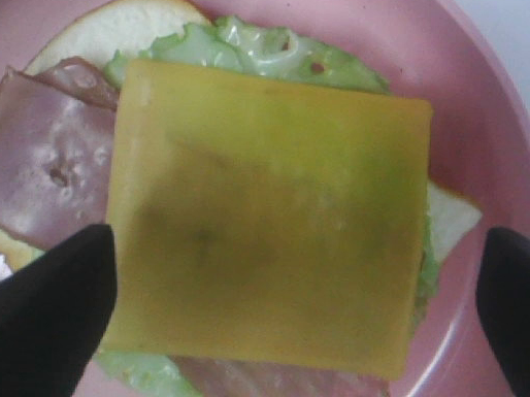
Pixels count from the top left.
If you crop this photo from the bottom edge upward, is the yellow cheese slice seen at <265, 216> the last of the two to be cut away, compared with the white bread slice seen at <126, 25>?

no

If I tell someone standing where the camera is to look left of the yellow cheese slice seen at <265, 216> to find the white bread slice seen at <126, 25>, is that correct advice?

yes

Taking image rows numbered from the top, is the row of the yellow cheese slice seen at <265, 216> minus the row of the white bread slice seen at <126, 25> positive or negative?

positive

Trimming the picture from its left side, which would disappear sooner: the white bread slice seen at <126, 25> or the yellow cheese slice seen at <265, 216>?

the white bread slice

